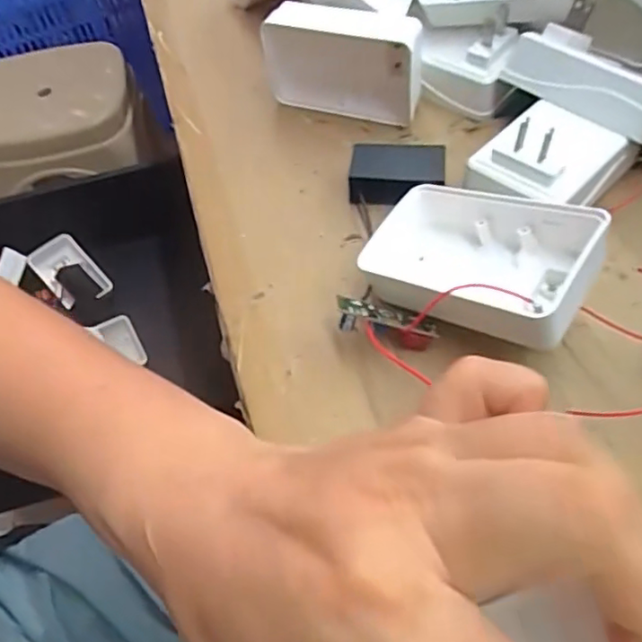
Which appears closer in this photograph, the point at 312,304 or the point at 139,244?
the point at 312,304

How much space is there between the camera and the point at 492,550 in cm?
11.7

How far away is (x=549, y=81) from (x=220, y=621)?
0.293 meters

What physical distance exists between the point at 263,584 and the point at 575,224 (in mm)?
182

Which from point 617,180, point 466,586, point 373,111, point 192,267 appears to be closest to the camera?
point 466,586

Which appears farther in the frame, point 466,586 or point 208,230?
point 208,230

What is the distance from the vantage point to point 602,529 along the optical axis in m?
0.109

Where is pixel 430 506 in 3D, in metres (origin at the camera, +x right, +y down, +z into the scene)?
(0.023, 0.039, 0.124)

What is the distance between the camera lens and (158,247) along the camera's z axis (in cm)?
73.5

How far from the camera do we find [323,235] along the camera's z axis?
0.298 meters

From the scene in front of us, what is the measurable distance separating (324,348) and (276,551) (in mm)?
135

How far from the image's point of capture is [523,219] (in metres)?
0.245

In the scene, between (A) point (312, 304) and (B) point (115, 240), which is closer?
(A) point (312, 304)

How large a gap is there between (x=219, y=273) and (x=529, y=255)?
0.143 m

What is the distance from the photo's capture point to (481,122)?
0.340 metres

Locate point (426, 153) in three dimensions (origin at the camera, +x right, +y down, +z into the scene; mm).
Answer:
(55, -87, 308)

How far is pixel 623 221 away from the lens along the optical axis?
28.1 centimetres

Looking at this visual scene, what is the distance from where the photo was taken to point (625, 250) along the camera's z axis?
0.913 feet

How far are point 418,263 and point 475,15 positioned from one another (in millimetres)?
169

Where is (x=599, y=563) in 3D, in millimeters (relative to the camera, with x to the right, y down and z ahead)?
(51, 45, 110)

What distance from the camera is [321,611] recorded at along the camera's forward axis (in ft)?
0.383

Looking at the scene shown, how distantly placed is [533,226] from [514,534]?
0.160 m

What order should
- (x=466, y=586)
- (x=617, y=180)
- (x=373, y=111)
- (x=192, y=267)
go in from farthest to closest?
1. (x=192, y=267)
2. (x=373, y=111)
3. (x=617, y=180)
4. (x=466, y=586)
